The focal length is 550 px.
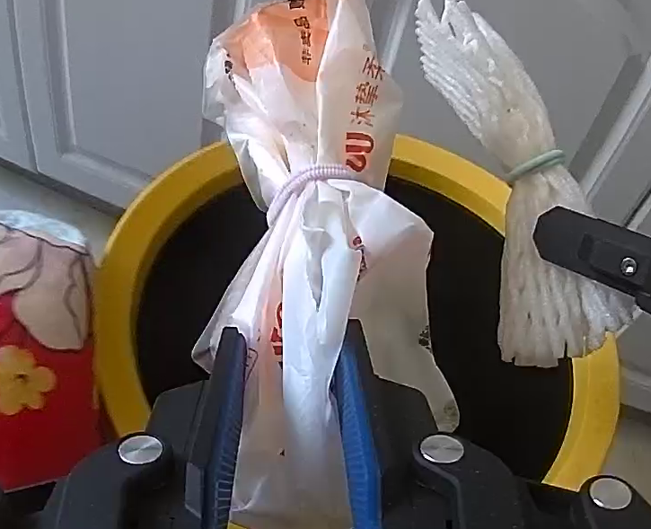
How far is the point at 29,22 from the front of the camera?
58.9 centimetres

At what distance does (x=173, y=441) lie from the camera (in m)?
0.085

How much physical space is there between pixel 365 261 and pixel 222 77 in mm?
69

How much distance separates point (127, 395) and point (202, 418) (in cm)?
13.7

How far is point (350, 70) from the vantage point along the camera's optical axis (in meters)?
0.156

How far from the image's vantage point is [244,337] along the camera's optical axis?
0.397ft

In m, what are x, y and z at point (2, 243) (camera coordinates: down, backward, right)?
(-0.006, -0.181, -0.120)

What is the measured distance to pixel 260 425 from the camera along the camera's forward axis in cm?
12.5

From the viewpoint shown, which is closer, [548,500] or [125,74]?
[548,500]

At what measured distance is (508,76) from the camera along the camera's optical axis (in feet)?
0.613

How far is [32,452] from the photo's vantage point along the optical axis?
0.496 feet

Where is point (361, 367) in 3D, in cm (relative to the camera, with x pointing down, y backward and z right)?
(2.0, -10.6, 0.7)

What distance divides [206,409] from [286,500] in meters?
0.047

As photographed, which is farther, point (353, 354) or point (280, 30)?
point (280, 30)

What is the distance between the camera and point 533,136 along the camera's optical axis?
7.37 inches

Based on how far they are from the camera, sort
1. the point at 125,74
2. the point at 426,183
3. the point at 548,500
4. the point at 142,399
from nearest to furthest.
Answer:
the point at 548,500 → the point at 142,399 → the point at 426,183 → the point at 125,74

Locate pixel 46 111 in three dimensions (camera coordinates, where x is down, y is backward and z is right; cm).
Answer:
(-21.4, -69.7, -39.8)

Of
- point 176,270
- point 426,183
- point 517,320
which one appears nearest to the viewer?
point 517,320

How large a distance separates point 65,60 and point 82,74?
3.1cm

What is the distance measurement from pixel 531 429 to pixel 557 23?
0.334 m

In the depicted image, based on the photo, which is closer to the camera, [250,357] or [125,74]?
[250,357]

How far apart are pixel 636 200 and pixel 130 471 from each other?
22.50 inches

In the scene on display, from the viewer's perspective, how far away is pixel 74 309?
18.5 centimetres
